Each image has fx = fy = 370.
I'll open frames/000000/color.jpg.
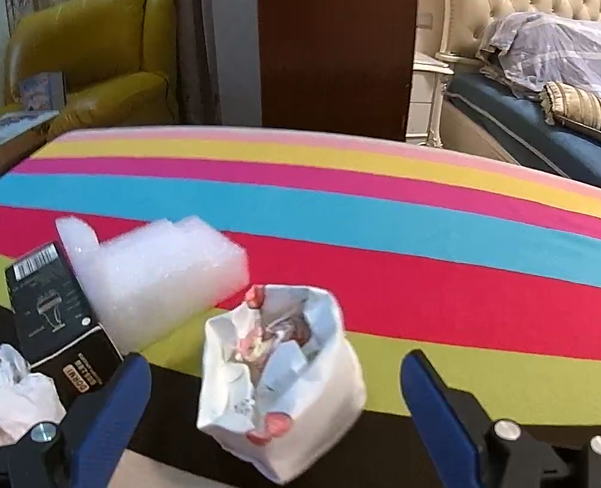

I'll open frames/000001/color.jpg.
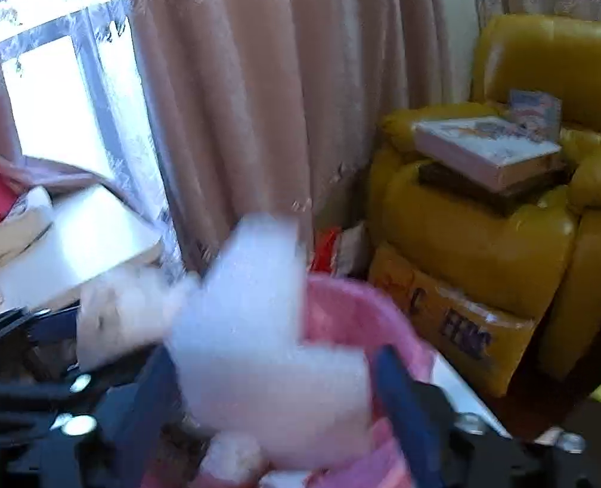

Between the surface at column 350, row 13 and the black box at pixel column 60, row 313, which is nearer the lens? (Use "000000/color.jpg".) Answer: The black box at pixel column 60, row 313.
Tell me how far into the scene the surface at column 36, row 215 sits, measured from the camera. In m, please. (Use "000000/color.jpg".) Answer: 0.271 metres from the camera.
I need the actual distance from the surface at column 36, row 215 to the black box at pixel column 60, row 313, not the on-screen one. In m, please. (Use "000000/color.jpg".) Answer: Around 0.199 metres.
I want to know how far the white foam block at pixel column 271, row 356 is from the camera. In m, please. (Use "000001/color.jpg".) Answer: The depth is 0.111 metres.
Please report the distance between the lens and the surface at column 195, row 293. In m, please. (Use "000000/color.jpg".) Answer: Estimated at 0.178 metres.
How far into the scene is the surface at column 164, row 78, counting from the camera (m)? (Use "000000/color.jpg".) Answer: That's 1.194 metres.
